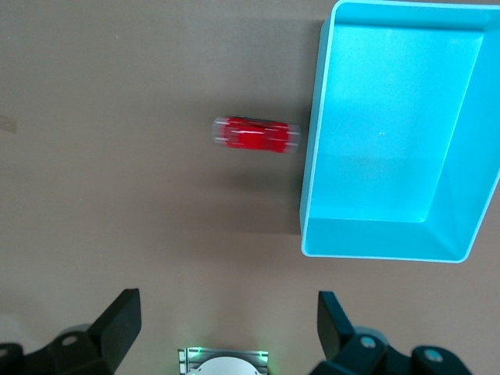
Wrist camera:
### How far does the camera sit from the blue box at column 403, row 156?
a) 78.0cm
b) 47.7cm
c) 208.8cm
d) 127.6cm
b

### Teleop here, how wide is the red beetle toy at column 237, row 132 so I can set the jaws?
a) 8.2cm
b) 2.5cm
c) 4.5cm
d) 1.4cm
c

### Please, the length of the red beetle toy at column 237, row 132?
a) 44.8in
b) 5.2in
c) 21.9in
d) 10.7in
b

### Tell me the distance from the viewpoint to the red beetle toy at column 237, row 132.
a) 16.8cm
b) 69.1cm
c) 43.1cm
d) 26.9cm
c

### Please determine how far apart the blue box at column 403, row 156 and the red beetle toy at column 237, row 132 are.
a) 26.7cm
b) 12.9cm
a

